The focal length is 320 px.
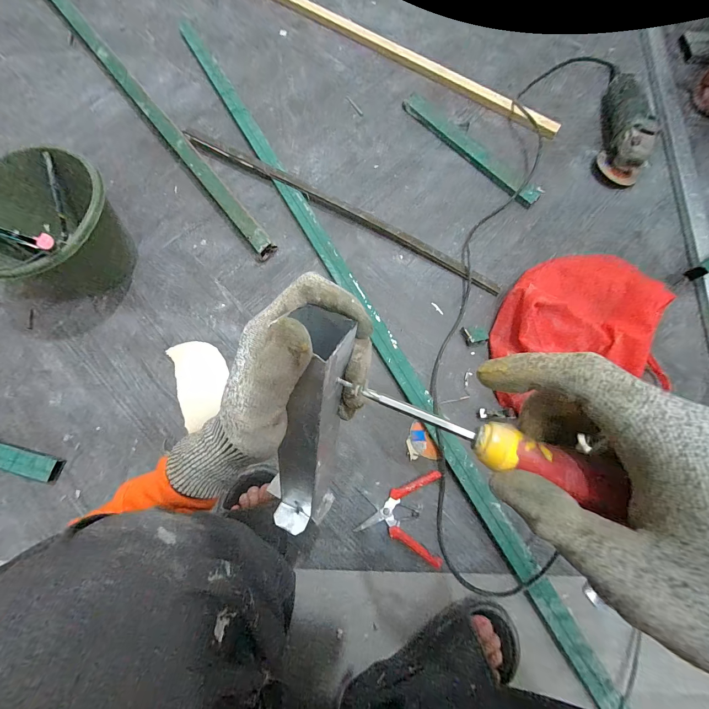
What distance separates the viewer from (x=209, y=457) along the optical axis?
0.222 metres

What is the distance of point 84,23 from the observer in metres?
0.853

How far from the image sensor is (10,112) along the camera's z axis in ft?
2.677

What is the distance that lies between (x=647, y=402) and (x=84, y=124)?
119.8 centimetres

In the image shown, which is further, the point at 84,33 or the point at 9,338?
the point at 84,33

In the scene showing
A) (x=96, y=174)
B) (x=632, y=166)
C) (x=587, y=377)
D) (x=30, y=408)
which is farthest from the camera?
(x=632, y=166)

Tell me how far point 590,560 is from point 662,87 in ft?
3.743

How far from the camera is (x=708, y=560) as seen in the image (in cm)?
11.0

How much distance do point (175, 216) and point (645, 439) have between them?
33.74 inches

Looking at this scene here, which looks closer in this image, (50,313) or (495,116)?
(50,313)

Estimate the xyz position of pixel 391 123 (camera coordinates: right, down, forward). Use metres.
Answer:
(0.090, -0.558, 0.762)

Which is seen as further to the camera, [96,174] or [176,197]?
[176,197]

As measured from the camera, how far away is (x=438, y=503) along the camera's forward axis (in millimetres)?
553

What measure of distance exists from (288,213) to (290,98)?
0.351m

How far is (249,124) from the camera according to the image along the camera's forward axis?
2.503 feet

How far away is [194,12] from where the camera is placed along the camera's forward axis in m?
0.878

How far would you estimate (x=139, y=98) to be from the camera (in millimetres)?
765

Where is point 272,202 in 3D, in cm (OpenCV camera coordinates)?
(-18.5, -34.1, 70.8)

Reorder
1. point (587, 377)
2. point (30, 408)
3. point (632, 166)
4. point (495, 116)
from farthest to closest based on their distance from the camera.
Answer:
point (495, 116)
point (632, 166)
point (30, 408)
point (587, 377)

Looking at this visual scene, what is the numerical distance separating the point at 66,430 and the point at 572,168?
1.203 metres

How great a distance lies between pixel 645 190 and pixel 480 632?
94.4 centimetres

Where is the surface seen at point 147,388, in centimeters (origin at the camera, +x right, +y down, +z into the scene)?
(-40.4, 6.7, 61.5)

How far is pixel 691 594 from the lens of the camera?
0.113 meters
